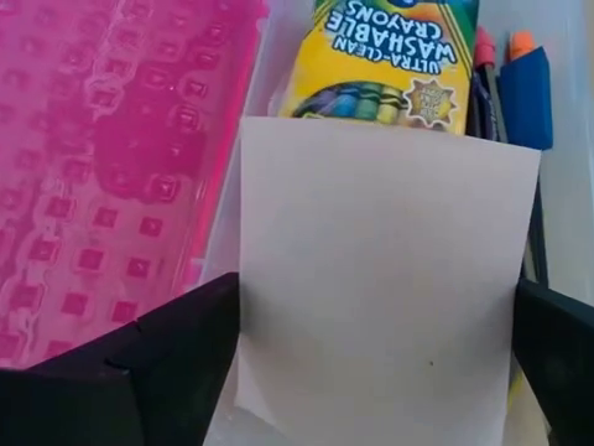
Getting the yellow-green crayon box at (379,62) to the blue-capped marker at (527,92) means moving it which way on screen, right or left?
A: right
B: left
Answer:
A
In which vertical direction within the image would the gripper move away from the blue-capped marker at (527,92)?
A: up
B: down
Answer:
B
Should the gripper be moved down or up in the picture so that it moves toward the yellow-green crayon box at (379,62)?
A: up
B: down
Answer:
A
